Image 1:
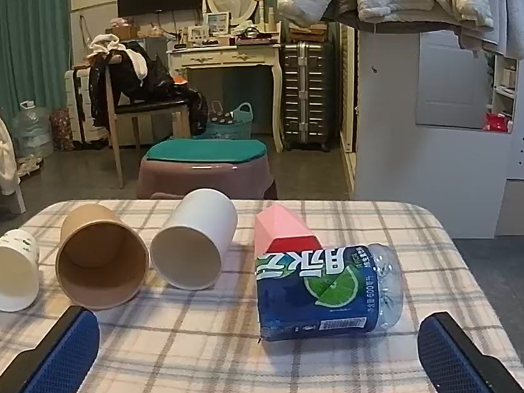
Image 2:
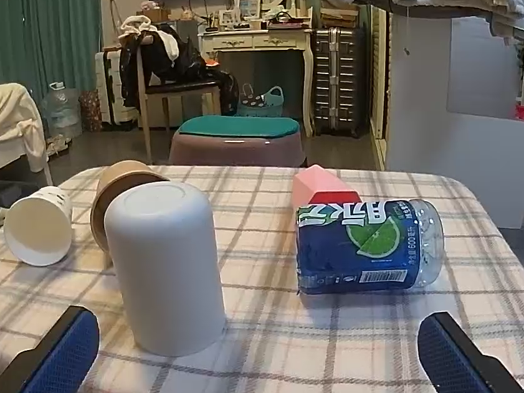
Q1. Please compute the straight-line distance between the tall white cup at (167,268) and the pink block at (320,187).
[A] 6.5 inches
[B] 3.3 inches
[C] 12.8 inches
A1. A

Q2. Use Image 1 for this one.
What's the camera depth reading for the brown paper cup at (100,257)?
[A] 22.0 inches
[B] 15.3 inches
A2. B

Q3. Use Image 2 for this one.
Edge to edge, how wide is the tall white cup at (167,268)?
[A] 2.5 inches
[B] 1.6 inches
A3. A

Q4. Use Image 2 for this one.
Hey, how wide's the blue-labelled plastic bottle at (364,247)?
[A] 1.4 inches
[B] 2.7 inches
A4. B

